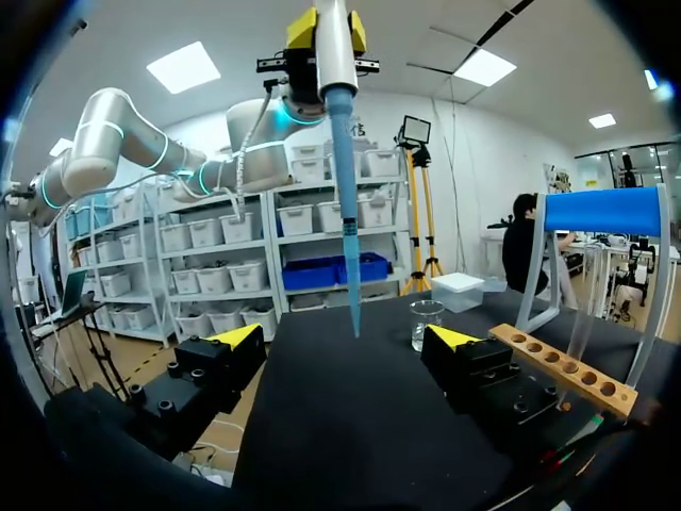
Any idea how far pixel (182, 119) is from pixel (218, 264)?
a: 46 cm b: 95 cm c: 198 cm
c

Can you tell how far pixel (358, 117) is from the camera?
a: 143 cm b: 58 cm c: 224 cm d: 91 cm
c

Please report the distance between the lens and pixel (322, 214).
a: 302 cm b: 170 cm
b

